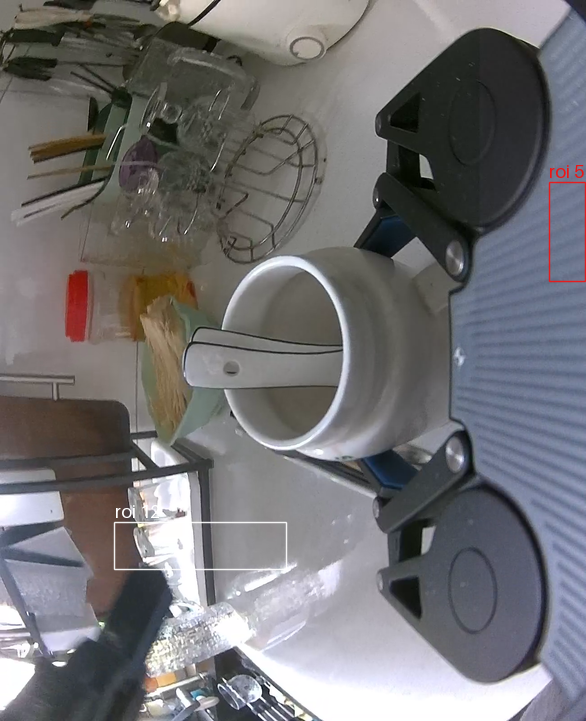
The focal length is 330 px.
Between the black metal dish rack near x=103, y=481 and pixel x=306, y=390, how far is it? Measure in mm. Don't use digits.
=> Two hundred ninety-six millimetres
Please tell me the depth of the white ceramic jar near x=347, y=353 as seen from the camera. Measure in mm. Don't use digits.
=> Eighty-two millimetres
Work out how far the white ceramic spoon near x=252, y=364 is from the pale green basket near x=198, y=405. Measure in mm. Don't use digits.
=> Two hundred sixteen millimetres
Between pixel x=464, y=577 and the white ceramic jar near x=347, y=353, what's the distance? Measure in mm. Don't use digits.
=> Fifty-eight millimetres
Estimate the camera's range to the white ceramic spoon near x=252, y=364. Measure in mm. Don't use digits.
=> One hundred seventeen millimetres
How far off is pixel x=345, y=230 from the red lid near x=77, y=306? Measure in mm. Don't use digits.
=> Three hundred eleven millimetres
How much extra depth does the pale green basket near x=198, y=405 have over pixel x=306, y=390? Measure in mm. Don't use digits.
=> One hundred eighty-two millimetres
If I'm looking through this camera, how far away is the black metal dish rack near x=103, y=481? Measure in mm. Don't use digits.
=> Three hundred three millimetres
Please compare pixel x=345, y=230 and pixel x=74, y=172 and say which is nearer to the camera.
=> Pixel x=345, y=230
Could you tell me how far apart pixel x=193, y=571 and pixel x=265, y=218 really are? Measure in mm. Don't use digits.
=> Four hundred ninety-seven millimetres
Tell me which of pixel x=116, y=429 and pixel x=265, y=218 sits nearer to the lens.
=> Pixel x=265, y=218
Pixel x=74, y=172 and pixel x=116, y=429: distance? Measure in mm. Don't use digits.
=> Three hundred seventy-six millimetres
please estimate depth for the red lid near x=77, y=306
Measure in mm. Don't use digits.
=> Three hundred thirty-one millimetres
